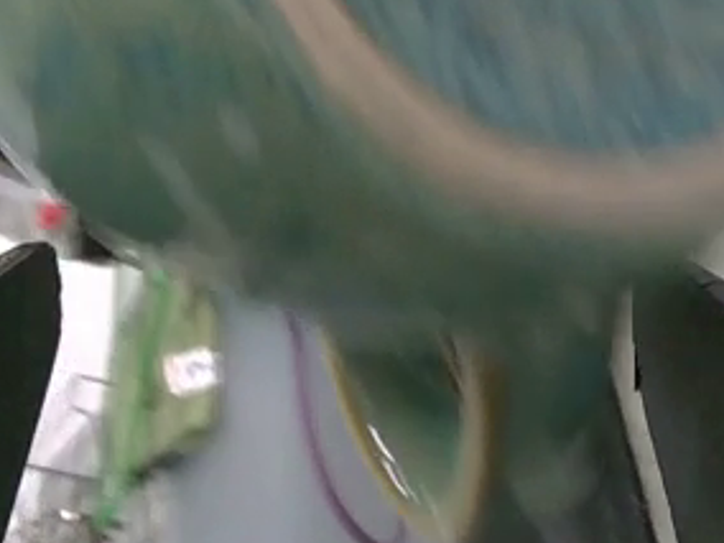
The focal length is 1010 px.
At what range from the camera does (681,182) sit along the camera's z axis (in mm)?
76

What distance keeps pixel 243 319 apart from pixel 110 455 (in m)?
0.213

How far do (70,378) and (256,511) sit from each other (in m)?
0.503

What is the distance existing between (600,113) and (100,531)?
100.7cm

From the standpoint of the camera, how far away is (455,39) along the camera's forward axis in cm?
6.9

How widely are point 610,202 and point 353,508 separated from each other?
641 mm

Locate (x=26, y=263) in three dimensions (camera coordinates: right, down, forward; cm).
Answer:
(-4.5, -0.1, 13.7)

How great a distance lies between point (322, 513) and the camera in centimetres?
72.6

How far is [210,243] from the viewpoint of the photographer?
0.264ft

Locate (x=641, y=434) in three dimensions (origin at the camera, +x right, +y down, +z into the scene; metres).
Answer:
(0.141, 0.081, 0.516)

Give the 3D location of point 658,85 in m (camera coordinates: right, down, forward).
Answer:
(0.023, -0.014, 0.074)

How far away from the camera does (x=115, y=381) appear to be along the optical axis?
105.0 centimetres

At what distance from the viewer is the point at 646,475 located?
506 millimetres

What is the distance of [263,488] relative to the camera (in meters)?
0.807

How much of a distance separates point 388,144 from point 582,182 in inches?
0.59

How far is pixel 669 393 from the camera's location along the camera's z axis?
0.420 ft

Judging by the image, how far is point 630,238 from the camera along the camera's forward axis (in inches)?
3.00
